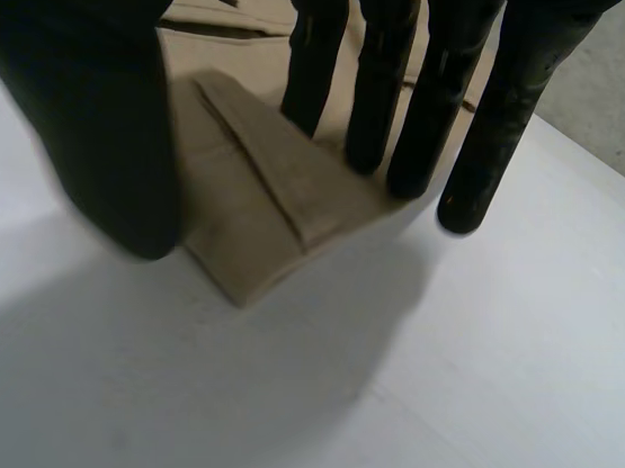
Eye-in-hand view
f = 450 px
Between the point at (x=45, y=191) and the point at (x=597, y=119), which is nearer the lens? the point at (x=45, y=191)
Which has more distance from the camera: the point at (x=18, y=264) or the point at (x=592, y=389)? the point at (x=592, y=389)
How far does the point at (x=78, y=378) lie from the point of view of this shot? 8.8cm
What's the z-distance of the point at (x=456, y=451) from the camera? 11.7cm
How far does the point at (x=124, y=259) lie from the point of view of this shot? 11.1cm
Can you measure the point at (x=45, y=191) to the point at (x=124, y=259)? 2.9cm
